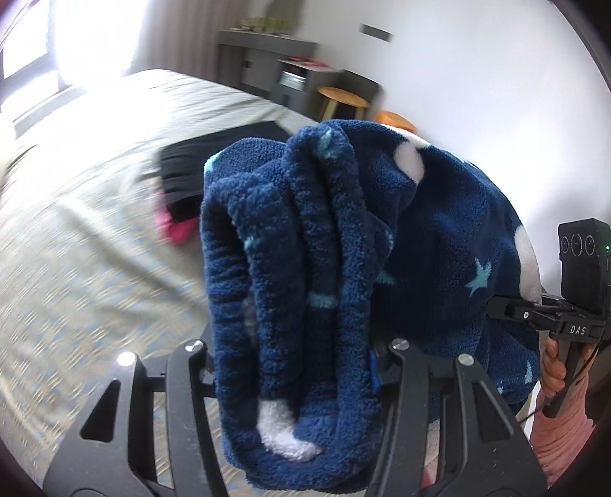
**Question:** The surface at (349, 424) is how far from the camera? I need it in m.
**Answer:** Roughly 0.063m.

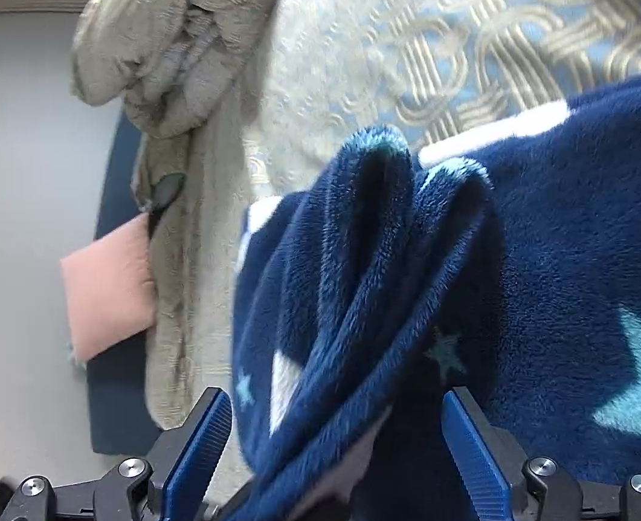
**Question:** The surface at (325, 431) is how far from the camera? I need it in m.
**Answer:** Roughly 0.096m.

